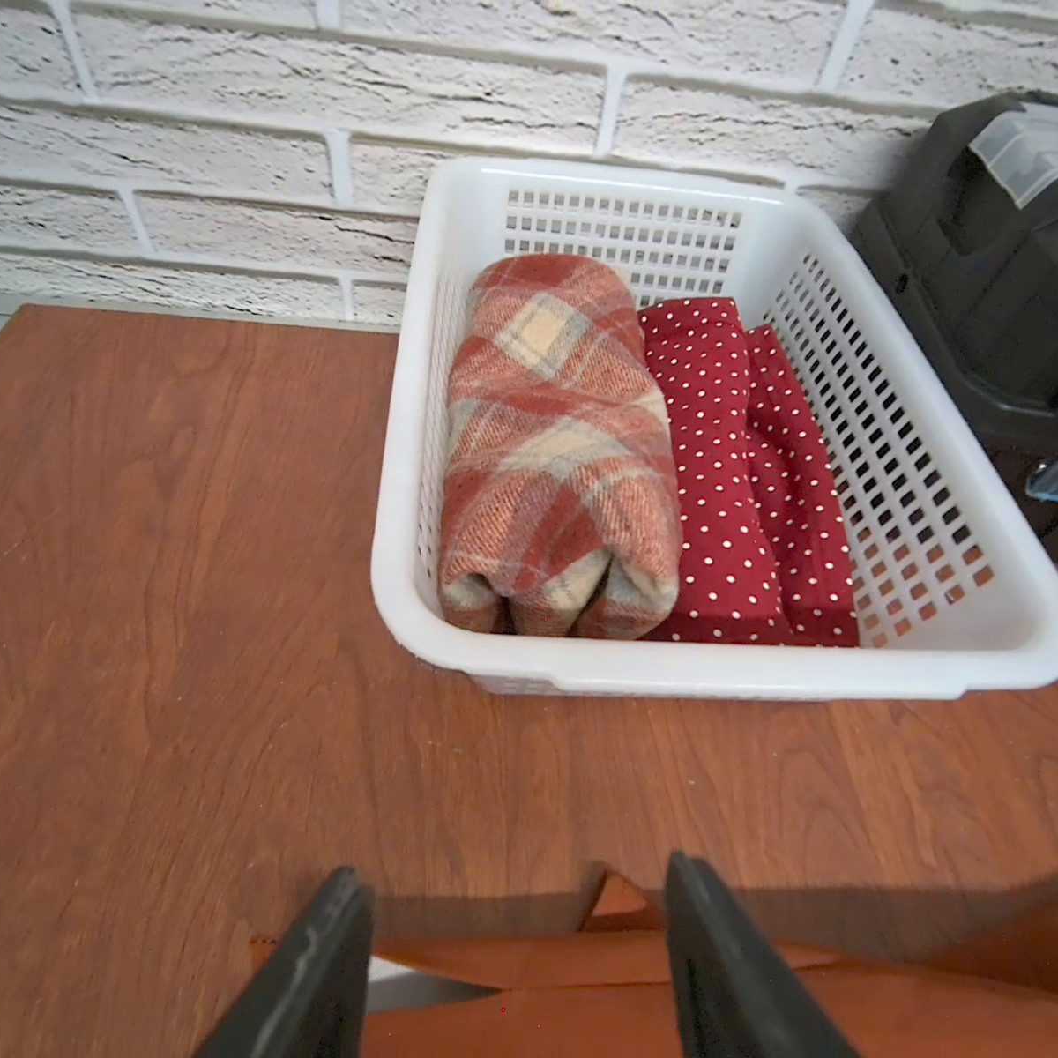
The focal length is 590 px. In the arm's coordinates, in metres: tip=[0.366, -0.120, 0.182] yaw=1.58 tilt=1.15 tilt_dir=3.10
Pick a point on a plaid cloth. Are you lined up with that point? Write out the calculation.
Plaid cloth: pixel (563, 541)
Spot straight below the gripper: (478, 975)
Error right in the picture ≈ 0.023 m
Error up in the picture ≈ 0.127 m
Picture right, in the arm's axes = (cos(yaw), sin(yaw)) = (cos(1.58), sin(1.58)) = (-0.009, 1.000)
Picture up, in the arm's axes = (-sin(yaw), cos(yaw)) = (-1.000, -0.009)
Move = error right × picture right + error up × picture up = 0.023 × (-0.009, 1.000) + 0.127 × (-1.000, -0.009) = (-0.127, 0.022) m
Goal = tip + move = (0.366, -0.120) + (-0.127, 0.022) = (0.239, -0.098) m
Distance to move = √((-0.127)² + 0.022²) = 0.129 m
Lined up (within 0.02 m)? 0.129 ≥ 0.02, so no
